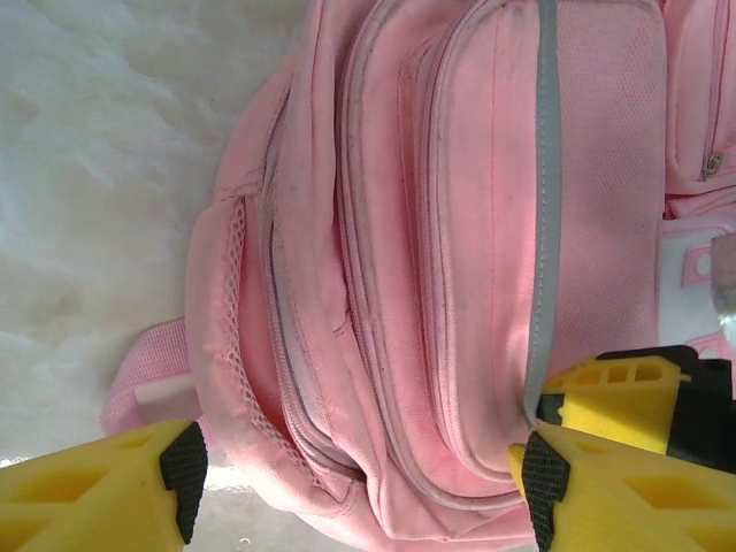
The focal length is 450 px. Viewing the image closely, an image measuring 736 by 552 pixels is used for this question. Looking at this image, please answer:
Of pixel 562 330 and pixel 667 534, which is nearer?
pixel 667 534

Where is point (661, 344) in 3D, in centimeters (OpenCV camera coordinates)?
(15.8, 3.4, 23.5)

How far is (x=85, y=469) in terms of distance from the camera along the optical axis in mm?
72

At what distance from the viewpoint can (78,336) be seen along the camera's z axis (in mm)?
196

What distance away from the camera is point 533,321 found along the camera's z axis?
0.19m

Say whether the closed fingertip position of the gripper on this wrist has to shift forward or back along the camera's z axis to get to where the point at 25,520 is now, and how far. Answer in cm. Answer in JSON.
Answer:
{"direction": "back", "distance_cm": 3.5}

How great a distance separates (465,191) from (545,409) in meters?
0.11

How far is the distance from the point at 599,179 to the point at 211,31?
0.644ft

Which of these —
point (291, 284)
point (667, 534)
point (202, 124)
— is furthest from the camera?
point (202, 124)

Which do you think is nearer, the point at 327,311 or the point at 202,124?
the point at 327,311

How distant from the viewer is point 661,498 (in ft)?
0.23

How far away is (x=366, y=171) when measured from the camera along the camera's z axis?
16.8cm

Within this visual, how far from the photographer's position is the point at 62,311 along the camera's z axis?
193mm

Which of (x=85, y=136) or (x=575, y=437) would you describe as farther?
(x=85, y=136)

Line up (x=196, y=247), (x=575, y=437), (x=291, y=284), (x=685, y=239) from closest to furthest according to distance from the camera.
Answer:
(x=575, y=437) → (x=291, y=284) → (x=196, y=247) → (x=685, y=239)

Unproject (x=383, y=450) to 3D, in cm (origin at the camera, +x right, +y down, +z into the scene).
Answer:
(0.9, 7.0, 18.5)

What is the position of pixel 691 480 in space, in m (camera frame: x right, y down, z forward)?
(0.051, 0.031, 0.069)

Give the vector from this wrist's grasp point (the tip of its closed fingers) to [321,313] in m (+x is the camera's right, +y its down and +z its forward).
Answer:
(-0.015, -0.022, 0.071)

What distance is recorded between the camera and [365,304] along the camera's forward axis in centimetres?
17.5

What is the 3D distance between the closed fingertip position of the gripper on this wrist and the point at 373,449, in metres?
0.09

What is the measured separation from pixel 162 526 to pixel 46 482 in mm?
20

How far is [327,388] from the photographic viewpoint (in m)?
0.16

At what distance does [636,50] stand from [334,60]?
150 millimetres

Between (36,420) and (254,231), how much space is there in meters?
0.12

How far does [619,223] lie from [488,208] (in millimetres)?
88

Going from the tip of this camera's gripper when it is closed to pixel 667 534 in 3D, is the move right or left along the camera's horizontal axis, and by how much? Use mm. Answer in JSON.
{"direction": "right", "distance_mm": 37}

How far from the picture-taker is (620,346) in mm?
227
